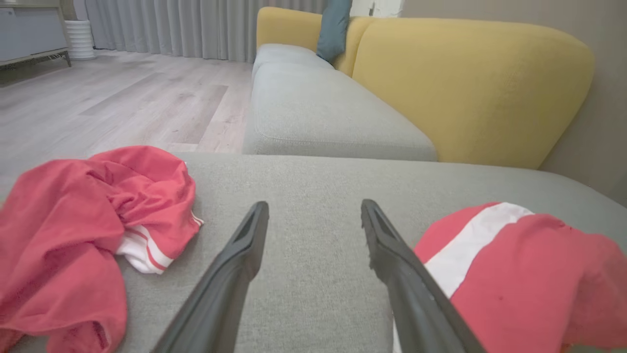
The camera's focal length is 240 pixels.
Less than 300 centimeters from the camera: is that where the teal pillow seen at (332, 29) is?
yes
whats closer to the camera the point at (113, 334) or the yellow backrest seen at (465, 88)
the point at (113, 334)
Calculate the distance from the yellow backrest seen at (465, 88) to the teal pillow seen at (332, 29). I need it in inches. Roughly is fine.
approx. 52 inches
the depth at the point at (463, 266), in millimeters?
approx. 218 millimeters
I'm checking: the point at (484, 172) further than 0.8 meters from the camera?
no
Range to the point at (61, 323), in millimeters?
approx. 146 millimeters
